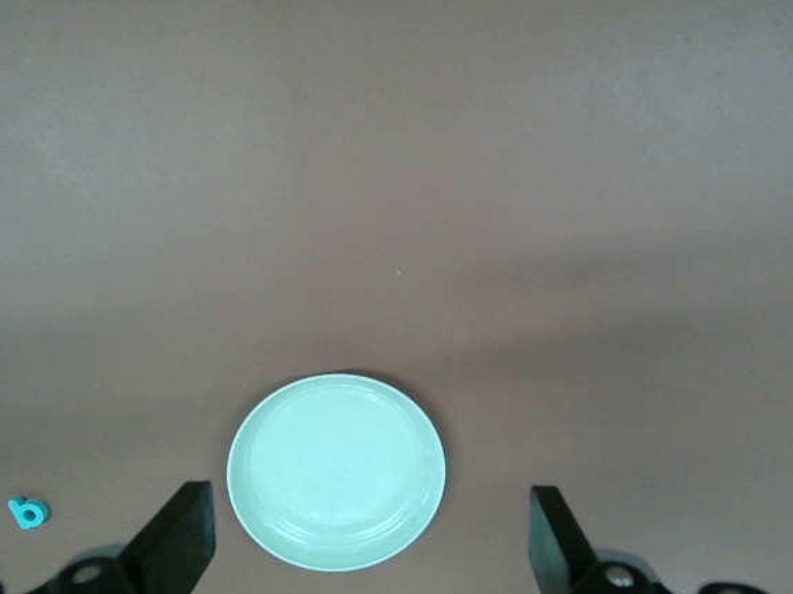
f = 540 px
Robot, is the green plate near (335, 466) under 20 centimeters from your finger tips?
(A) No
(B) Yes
A
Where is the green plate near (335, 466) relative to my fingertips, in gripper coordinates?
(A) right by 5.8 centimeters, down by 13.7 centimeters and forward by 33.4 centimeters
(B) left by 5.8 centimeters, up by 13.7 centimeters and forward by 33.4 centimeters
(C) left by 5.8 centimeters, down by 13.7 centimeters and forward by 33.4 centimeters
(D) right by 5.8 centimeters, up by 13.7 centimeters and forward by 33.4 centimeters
C
